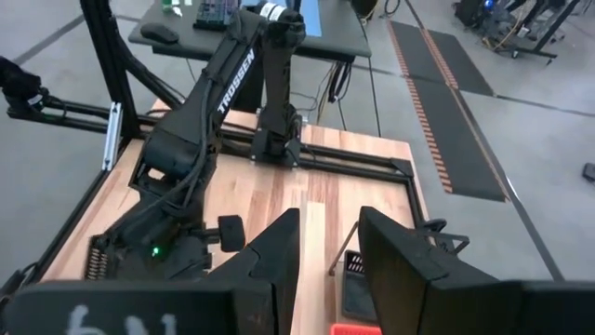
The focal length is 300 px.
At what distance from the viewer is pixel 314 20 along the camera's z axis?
3.912ft

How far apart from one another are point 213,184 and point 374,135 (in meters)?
1.863

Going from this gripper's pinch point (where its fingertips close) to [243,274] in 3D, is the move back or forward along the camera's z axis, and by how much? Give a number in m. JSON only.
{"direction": "back", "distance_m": 0.050}

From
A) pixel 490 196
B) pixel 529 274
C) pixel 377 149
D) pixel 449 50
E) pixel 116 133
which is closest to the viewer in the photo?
pixel 116 133

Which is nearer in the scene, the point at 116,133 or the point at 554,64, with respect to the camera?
the point at 116,133

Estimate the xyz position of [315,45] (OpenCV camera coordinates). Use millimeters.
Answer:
(48, -438, 1058)

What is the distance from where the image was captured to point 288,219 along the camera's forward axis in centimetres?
9.2

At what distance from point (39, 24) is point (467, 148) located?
4160 mm

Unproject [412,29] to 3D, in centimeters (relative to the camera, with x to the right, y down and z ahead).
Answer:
(154.7, -195.6, 416.9)

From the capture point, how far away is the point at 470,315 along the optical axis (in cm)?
4.6

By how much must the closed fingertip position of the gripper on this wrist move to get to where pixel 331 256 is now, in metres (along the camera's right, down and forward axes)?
(0.053, 0.170, 0.537)

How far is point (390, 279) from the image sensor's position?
0.076 metres

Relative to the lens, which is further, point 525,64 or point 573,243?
point 525,64

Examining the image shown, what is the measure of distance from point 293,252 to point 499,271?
81.97 inches

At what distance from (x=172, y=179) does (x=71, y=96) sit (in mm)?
2599

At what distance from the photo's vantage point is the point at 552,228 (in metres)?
2.037

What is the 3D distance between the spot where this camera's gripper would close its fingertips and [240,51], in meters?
0.341

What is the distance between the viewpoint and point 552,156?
8.658 feet

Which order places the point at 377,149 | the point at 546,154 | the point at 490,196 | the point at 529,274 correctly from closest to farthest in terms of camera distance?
the point at 377,149 → the point at 529,274 → the point at 490,196 → the point at 546,154

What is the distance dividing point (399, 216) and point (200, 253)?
20.32 inches

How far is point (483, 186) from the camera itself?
7.226 feet

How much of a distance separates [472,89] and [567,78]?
176.3 centimetres

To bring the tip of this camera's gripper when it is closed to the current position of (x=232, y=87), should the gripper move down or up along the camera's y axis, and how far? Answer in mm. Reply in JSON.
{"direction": "up", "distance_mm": 122}

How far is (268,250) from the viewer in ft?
0.230

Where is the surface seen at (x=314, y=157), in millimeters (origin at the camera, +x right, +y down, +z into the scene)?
(35, -31, 830)

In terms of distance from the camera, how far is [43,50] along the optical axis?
2.629 m

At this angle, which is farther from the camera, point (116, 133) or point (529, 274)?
point (529, 274)
